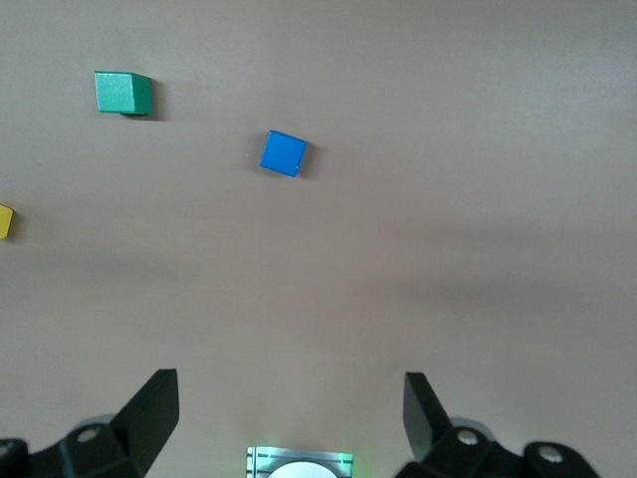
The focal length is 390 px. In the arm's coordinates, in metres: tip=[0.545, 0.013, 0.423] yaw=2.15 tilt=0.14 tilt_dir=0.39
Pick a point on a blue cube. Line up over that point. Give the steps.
Blue cube: pixel (284, 149)
Going straight down, the gripper lands at: (318, 209)
Gap right in the picture ≈ -0.042 m
Gap up in the picture ≈ 0.088 m
Picture right, in the arm's axes = (cos(yaw), sin(yaw)) = (cos(2.15), sin(2.15)) = (-0.547, 0.837)
Picture up, in the arm's axes = (-sin(yaw), cos(yaw)) = (-0.837, -0.547)
Move = gap right * picture right + gap up * picture up = -0.042 * (-0.547, 0.837) + 0.088 * (-0.837, -0.547) = (-0.051, -0.083) m
Goal = tip + move = (0.545, 0.013) + (-0.051, -0.083) = (0.494, -0.070) m
Distance to move = sqrt((-0.051)^2 + (-0.083)^2) = 0.097 m
Lined up before moving (within 0.02 m)? 0.097 >= 0.02, so no
